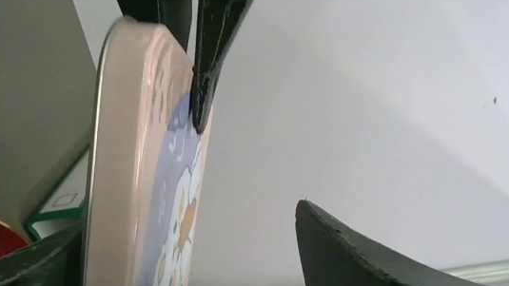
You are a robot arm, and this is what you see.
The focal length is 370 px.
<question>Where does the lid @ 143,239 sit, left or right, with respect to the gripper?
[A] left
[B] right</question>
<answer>[A] left</answer>
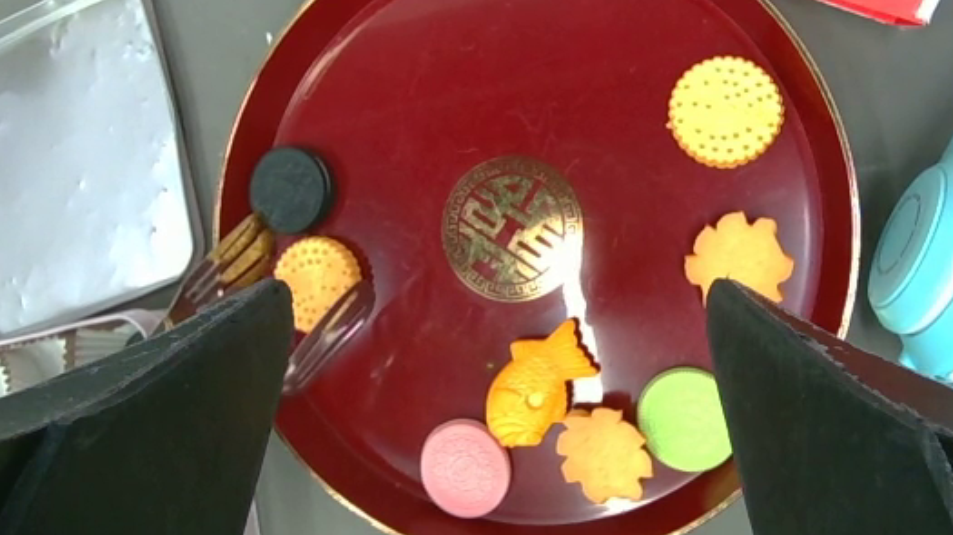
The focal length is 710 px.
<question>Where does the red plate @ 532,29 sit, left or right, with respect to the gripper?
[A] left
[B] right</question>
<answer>[B] right</answer>
